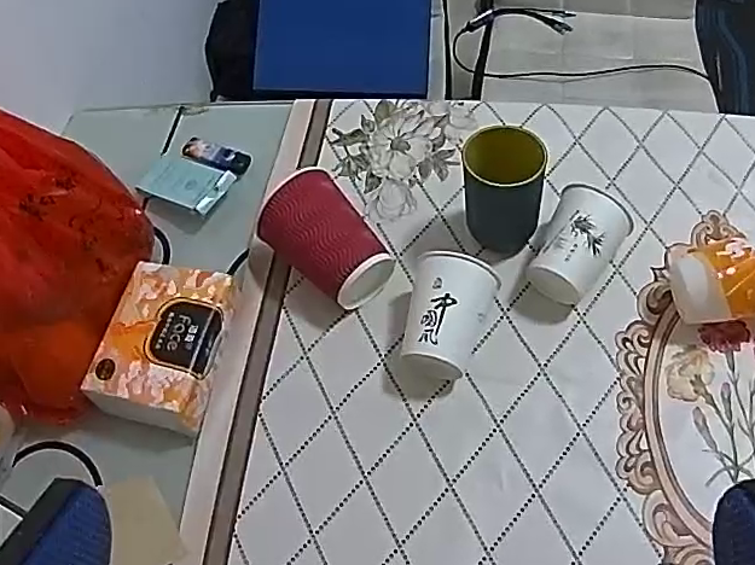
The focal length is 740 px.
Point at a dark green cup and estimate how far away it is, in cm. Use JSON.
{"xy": [506, 163], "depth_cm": 64.4}
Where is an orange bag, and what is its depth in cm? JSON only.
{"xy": [10, 234], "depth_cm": 54.7}
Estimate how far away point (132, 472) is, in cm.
58.1
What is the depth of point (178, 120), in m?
0.830
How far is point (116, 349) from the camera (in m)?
0.589
